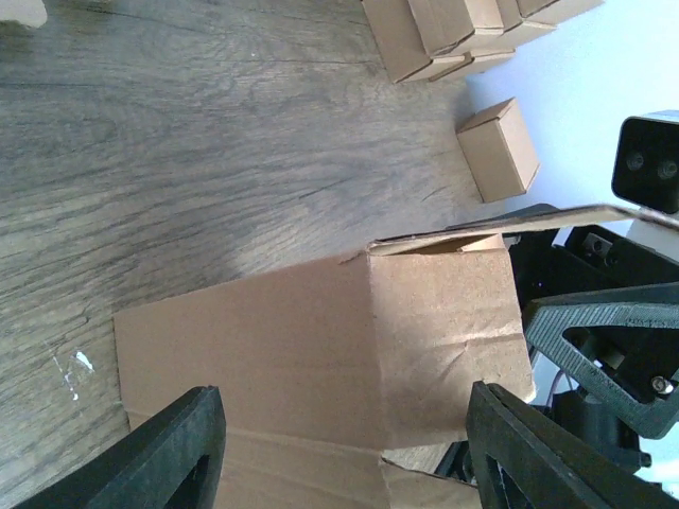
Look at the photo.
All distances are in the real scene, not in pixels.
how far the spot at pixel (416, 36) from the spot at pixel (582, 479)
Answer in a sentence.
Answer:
distance from the spot at pixel (416, 36) to the spot at pixel (582, 479) is roughly 464 mm
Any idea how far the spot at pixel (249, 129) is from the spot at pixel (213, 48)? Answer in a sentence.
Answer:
Measured point to point, the spot at pixel (249, 129) and the spot at pixel (213, 48) are 62 mm apart.
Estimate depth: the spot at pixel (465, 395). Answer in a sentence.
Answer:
The distance from the camera to the spot at pixel (465, 395) is 105 mm.
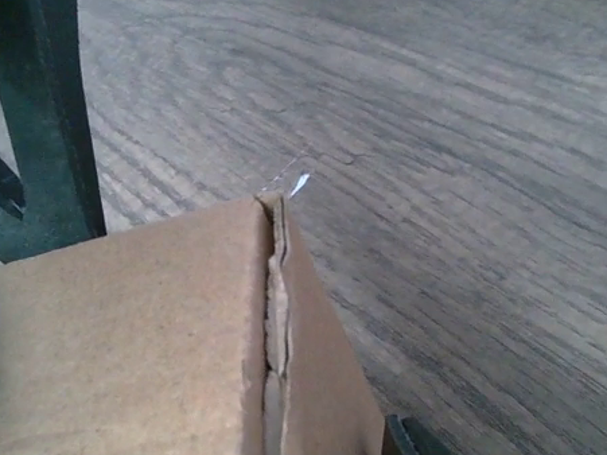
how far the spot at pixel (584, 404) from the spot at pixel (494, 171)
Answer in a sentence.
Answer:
distance from the spot at pixel (584, 404) to the spot at pixel (494, 171) is roughly 81 mm
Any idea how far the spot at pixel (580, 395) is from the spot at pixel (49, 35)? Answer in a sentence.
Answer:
Measured point to point, the spot at pixel (580, 395) and the spot at pixel (49, 35) are 145 mm apart.
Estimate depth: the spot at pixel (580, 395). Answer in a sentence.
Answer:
The distance from the camera to the spot at pixel (580, 395) is 136 mm.
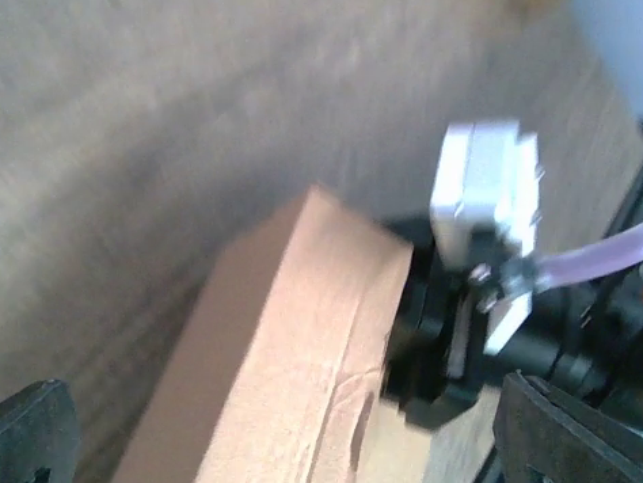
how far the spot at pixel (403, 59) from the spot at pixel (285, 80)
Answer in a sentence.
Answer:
distance from the spot at pixel (403, 59) to the spot at pixel (285, 80) is roughly 117 mm
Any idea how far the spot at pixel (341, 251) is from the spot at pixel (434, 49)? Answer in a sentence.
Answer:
Measured point to point, the spot at pixel (341, 251) and the spot at pixel (434, 49) are 296 mm apart.
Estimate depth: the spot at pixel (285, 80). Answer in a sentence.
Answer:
The distance from the camera to the spot at pixel (285, 80) is 351 mm.
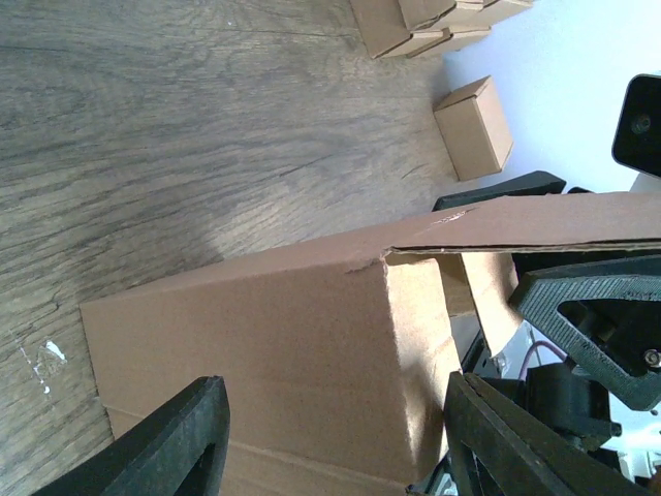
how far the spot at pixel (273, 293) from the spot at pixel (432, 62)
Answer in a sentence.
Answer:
distance from the spot at pixel (273, 293) to the spot at pixel (432, 62) is roughly 578 mm
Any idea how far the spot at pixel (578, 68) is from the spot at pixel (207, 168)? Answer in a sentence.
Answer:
Measured point to point, the spot at pixel (578, 68) and the spot at pixel (207, 168) are 571 mm apart.
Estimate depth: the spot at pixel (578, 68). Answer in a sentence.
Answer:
The distance from the camera to the spot at pixel (578, 68) is 574 mm.
